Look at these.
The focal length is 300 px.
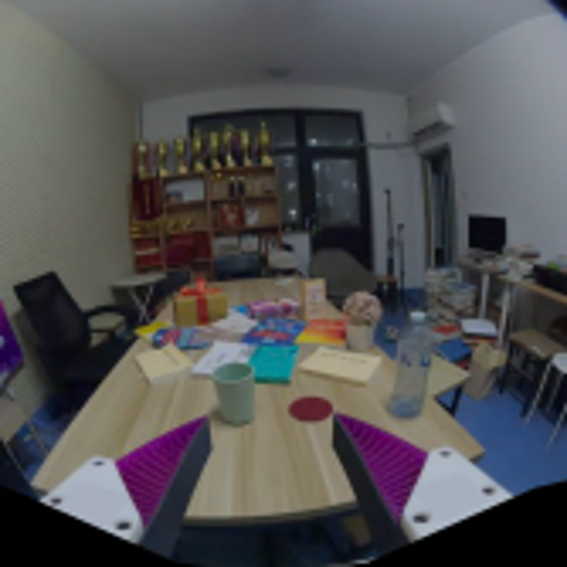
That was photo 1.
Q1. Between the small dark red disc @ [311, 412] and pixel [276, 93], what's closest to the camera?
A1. the small dark red disc @ [311, 412]

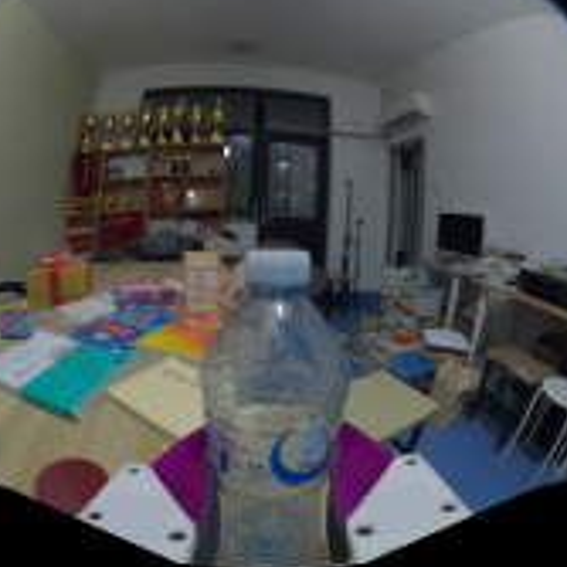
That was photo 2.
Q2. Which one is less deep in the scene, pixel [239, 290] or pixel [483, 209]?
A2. pixel [239, 290]

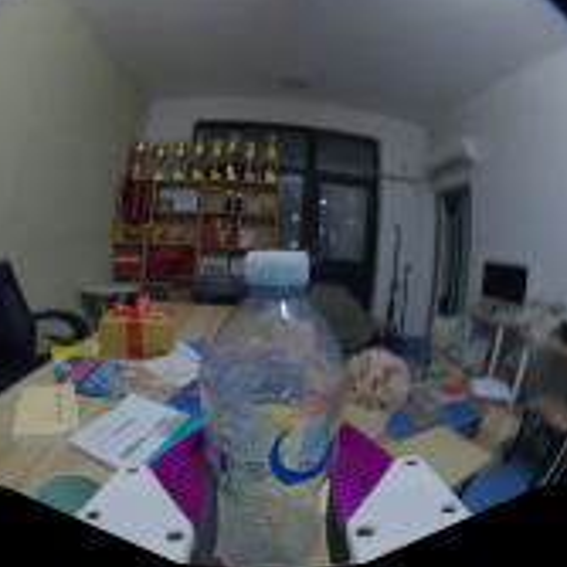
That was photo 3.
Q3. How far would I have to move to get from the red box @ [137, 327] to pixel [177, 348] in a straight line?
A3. 188 millimeters

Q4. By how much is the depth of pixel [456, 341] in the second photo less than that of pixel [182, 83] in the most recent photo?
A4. 1033 millimeters

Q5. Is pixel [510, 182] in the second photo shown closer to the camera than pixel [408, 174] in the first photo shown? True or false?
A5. true

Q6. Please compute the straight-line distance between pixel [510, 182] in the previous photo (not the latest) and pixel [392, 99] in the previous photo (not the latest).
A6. 2366 millimeters

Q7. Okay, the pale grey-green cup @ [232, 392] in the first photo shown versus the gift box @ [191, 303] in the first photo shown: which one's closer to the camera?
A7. the pale grey-green cup

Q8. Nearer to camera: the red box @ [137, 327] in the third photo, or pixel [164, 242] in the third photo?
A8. the red box @ [137, 327] in the third photo

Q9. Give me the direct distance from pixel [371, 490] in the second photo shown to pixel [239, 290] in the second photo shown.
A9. 376 millimeters

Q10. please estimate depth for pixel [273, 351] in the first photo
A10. 873 millimeters

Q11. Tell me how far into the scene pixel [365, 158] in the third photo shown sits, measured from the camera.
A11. 3601 millimeters

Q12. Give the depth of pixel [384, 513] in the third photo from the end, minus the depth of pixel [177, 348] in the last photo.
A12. -811 millimeters

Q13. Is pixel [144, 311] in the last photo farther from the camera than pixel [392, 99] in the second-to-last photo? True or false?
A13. false

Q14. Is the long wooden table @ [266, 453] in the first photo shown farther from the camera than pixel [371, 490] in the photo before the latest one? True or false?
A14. true

